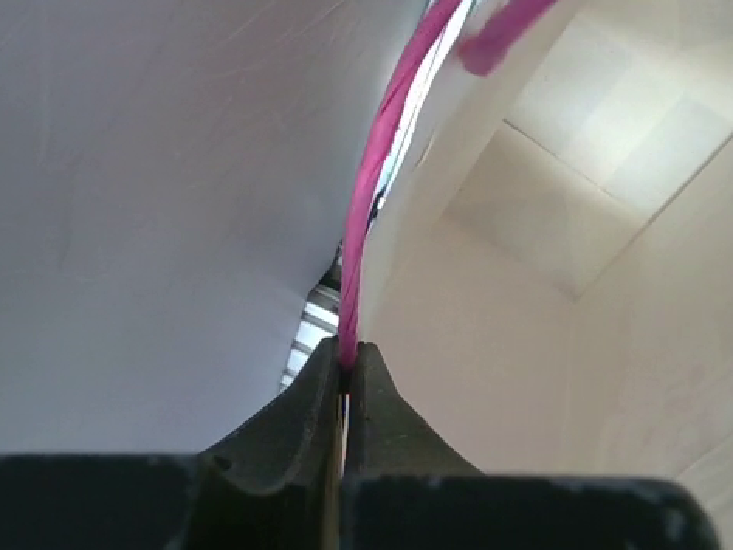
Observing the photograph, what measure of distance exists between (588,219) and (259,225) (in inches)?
8.26

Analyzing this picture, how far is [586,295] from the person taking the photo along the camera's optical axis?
38.7 centimetres

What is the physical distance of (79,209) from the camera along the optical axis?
136 millimetres

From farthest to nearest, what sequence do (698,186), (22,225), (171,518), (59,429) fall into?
(698,186)
(59,429)
(22,225)
(171,518)

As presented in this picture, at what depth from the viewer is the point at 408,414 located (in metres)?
0.10

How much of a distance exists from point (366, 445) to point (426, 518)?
52 mm

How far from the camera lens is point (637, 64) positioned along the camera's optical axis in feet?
1.06

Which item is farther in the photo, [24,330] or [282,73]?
[282,73]

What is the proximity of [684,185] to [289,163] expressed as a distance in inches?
9.03

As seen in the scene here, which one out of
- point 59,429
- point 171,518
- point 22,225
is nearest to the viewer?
point 171,518

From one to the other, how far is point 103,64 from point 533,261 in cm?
31.6

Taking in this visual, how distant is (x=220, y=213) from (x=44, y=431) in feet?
0.29

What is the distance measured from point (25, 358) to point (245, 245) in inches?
4.84

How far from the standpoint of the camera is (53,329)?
0.483 ft

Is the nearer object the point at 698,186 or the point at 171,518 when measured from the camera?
the point at 171,518

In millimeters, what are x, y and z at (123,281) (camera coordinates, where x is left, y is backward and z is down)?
(68, -170, 2)

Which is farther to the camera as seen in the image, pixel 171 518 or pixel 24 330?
pixel 24 330

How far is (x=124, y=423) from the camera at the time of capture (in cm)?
21.7

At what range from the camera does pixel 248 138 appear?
8.18 inches

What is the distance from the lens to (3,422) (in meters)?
0.14

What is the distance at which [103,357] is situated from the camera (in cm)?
17.9

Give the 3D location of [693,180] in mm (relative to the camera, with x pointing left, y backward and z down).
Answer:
(-185, -339, -54)

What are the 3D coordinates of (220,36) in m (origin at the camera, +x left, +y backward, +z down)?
(0.038, -0.159, -0.062)
